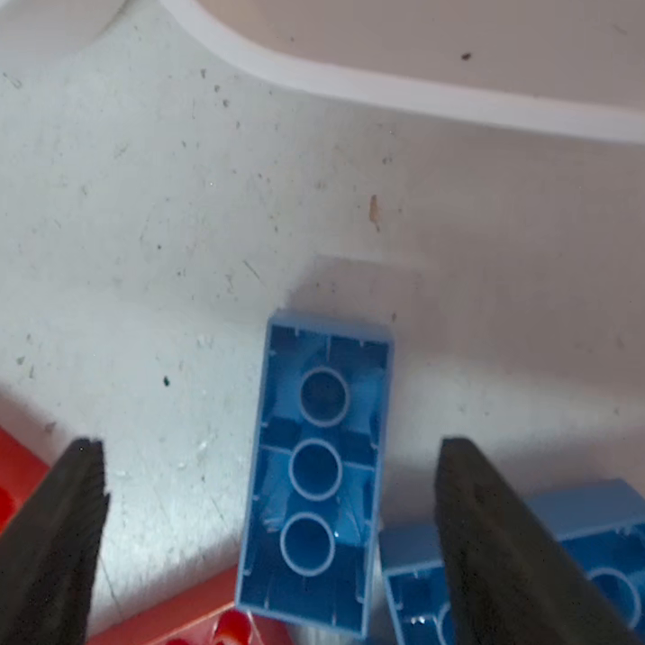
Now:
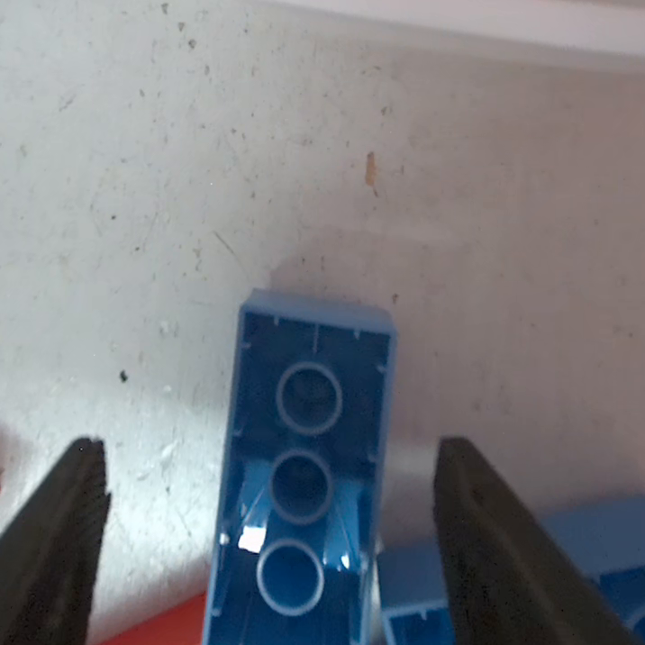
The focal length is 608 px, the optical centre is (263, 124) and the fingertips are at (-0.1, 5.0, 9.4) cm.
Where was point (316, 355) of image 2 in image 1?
[329, 361]
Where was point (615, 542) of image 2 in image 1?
[573, 516]
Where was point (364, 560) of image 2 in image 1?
[368, 534]
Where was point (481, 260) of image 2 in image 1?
[465, 285]
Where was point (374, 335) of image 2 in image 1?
[376, 345]
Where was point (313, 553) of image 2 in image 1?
[326, 524]
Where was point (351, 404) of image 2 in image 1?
[357, 401]
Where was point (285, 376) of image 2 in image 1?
[303, 379]
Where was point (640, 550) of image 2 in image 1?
[592, 522]
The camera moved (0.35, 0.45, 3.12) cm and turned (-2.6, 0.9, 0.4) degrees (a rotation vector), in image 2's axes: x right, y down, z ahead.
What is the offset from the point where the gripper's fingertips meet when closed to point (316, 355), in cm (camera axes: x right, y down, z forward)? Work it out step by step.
In image 1: (329, 361)
Lens distortion: small, but non-square pixels can throw off triangulation
Estimated depth ≈ 12.3 cm
Right of the camera ≈ 1.1 cm
Down from the camera ≈ 4.4 cm
Offset = (right, down, depth) − fingertips = (1.1, 4.4, 12.3) − (-0.1, 5.0, 9.4) = (1.2, -0.6, 2.9) cm
Would the fingertips close on that exact spot? no
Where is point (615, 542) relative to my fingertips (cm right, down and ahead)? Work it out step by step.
In image 1: (573, 516)
Lens distortion: small
Without the rotation = (573, 516) rotated by (2.6, -0.9, -0.4) degrees = (555, 473)
Shift in y = 473 − 542 = -69 px
Pixels from centre = 473 − 124 = 349 px
Depth = (focal length × move down − pixels from centre × move ahead) / shift = (608 × 0.45 − 349 × 3.12) / (-69) = (273.6 − 1088.88) / (-69) = -815.28 / (-69) = 11.8 cm
Right of the camera ≈ 6.9 cm
Down from the camera ≈ 7.6 cm
Offset = (right, down, depth) − fingertips = (6.9, 7.6, 11.8) − (-0.1, 5.0, 9.4) = (7.0, 2.6, 2.4) cm
Would the fingertips close on that exact spot? no
